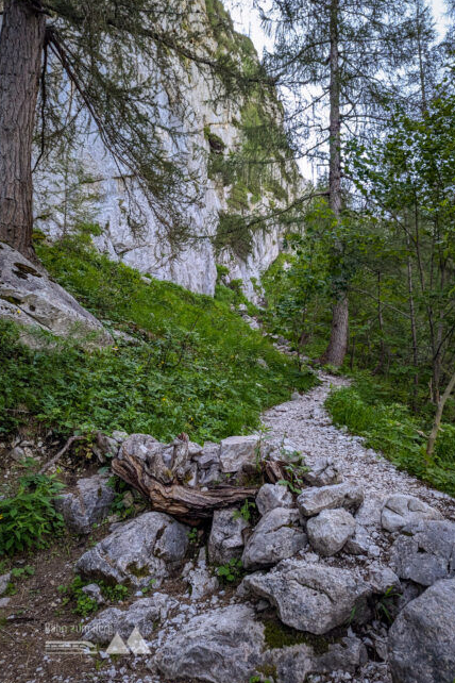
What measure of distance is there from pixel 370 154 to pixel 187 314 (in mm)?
6008

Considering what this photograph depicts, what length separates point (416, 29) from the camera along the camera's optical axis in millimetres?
9416

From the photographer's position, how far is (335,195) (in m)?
10.0

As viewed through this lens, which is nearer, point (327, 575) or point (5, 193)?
point (327, 575)

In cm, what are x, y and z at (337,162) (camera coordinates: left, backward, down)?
(-300, -999, -487)

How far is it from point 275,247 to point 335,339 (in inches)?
726

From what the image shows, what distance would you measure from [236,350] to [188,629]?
6817 mm

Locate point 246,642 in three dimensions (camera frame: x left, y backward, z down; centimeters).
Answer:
(-10, -197, 166)

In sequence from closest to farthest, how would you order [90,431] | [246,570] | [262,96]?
[246,570], [90,431], [262,96]

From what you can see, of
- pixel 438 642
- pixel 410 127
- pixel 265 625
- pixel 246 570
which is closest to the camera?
pixel 438 642

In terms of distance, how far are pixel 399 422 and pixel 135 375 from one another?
372 cm

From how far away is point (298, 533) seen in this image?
2.47 metres

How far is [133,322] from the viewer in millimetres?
7447

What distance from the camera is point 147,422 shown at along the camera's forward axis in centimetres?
411

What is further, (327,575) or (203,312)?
(203,312)

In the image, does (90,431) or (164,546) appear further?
(90,431)

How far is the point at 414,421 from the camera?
5.54 meters

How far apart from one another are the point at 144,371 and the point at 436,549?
4.19 meters

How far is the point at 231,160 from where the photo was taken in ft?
36.2

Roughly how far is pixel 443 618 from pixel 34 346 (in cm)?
462

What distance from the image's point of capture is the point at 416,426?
547 centimetres

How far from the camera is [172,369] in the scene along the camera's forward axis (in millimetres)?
6038

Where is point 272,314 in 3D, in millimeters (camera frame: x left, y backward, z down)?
(-1292, -10377, -761)
